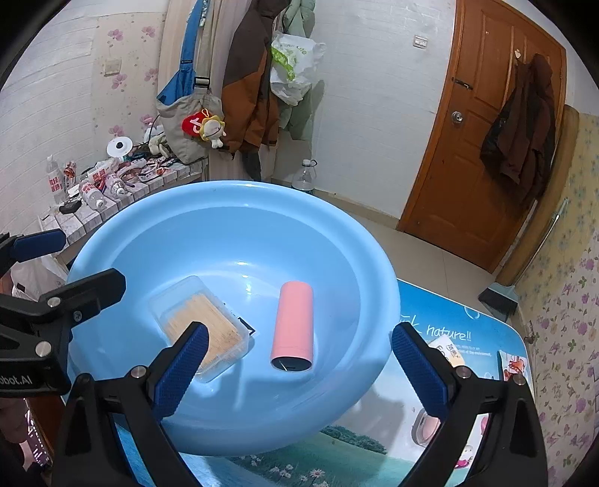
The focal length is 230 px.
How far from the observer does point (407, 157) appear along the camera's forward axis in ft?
4.002

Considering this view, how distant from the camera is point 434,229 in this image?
4.519ft

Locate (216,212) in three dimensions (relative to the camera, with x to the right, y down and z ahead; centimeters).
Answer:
(-9.4, -5.0, 24.3)

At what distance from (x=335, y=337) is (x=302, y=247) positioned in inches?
4.14

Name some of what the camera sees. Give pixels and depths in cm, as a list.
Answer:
- tube [293,326]: 18.9 cm
- toothpick box [216,317]: 19.8 cm

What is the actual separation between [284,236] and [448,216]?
146.6 centimetres

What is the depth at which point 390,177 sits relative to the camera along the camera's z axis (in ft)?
4.398

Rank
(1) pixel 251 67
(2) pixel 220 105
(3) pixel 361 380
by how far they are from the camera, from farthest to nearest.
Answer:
(2) pixel 220 105, (1) pixel 251 67, (3) pixel 361 380

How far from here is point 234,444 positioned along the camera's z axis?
0.064m

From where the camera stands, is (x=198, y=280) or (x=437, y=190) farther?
(x=437, y=190)

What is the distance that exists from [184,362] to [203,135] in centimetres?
88.7

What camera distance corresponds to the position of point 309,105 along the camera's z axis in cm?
106.9

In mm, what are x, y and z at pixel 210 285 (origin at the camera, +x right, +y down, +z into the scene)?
(-100, 32, 241)

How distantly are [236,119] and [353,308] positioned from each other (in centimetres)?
92.9

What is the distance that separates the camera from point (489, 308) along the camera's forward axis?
3.372 feet

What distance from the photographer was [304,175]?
1.470 meters

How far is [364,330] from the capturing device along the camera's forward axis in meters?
0.133

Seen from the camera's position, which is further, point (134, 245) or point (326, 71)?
point (326, 71)
